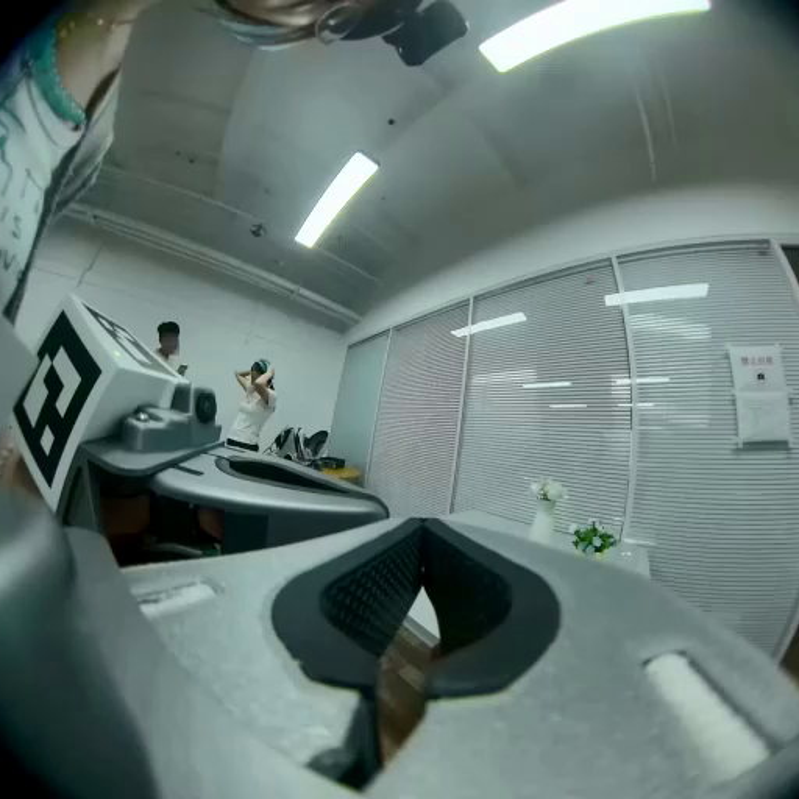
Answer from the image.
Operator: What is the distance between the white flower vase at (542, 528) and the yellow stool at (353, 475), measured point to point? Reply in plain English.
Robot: approx 1821 millimetres
